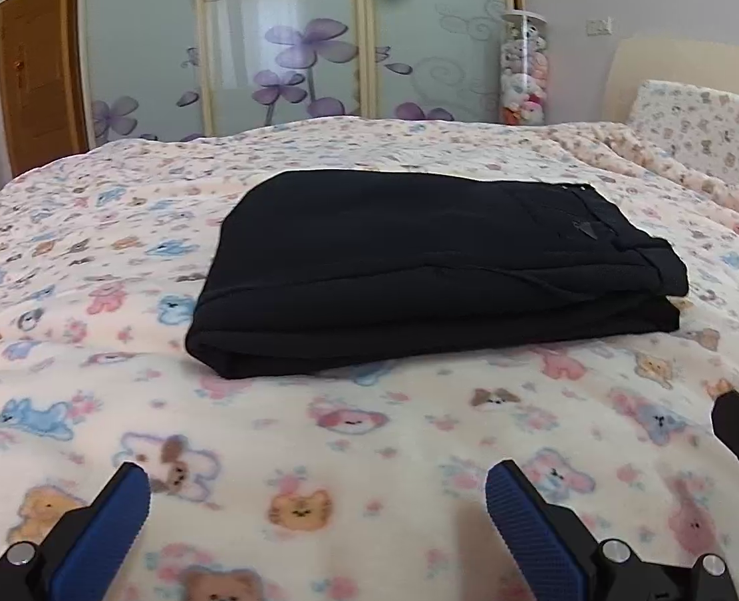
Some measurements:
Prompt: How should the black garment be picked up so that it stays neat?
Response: Grip all of its layers together and lift it slowly, keeping it level so it doesn't unfold.

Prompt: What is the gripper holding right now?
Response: Nothing, it's empty.

Prompt: What's the camera's distance to the pink bear-print blanket at 22,331?
Response: 20.7 centimeters from the camera.

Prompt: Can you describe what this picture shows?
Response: A folded black garment lies on a bed covered with a cartoon animal print blanket, with gripper fingers in front and flower-patterned panels, a wooden door and a clear container of soft toys behind.

Prompt: Estimate how far the spot at 229,371 lies from the spot at 591,382 in the physical scene.
Response: I'd say 17.7 centimeters.

